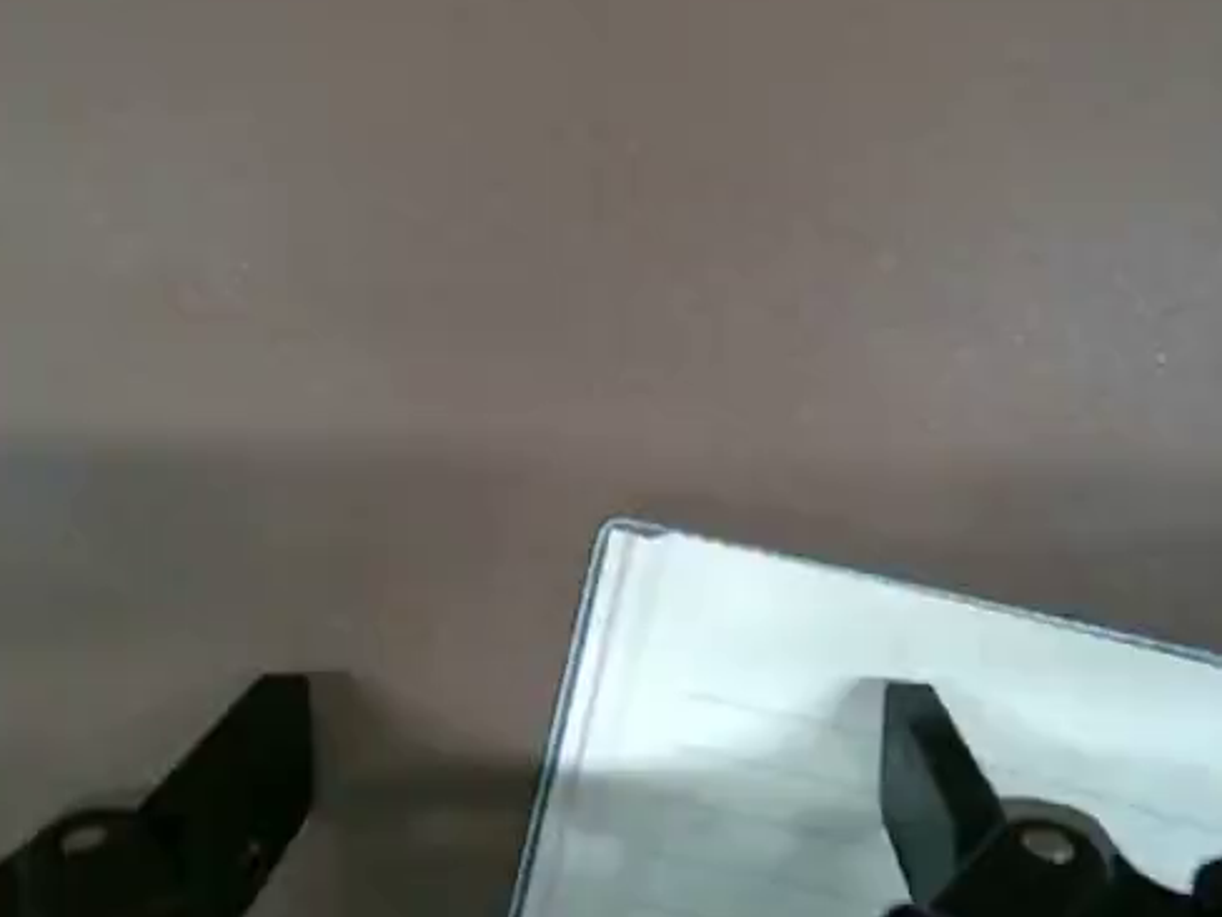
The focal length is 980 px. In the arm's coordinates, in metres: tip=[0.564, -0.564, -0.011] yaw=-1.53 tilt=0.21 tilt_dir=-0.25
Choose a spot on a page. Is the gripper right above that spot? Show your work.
Page: at (707, 815)
Where the gripper would land: (601, 692)
Gap right in the picture ≈ 0.016 m
Gap up in the picture ≈ -0.015 m
Picture right, in the arm's axes = (cos(yaw), sin(yaw)) = (cos(-1.53), sin(-1.53)) = (0.041, -0.999)
Picture up, in the arm's axes = (-sin(yaw), cos(yaw)) = (0.999, 0.041)
Move = gap right × picture right + gap up × picture up = 0.016 × (0.041, -0.999) + (-0.015) × (0.999, 0.041) = (-0.014, -0.017) m
Goal = tip + move = (0.564, -0.564) + (-0.014, -0.017) = (0.550, -0.581) m
Distance to move = √((-0.014)² + (-0.017)²) = 0.022 m
Lined up (within 0.02 m)? 0.022 ≥ 0.02, so no
